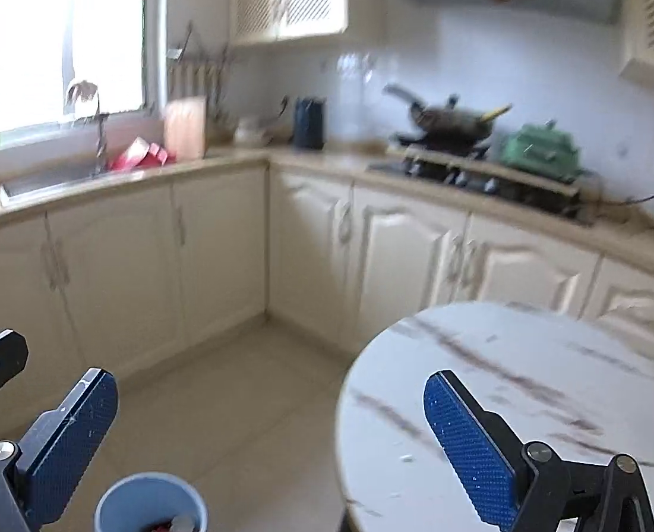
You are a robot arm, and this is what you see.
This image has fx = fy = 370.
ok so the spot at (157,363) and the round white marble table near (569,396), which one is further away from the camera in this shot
spot at (157,363)
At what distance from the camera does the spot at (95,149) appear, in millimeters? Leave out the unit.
1217
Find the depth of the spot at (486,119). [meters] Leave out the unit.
1.019
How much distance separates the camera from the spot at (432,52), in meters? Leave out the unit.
1.333
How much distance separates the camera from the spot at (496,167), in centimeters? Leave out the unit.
96.1
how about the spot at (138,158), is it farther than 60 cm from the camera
Yep
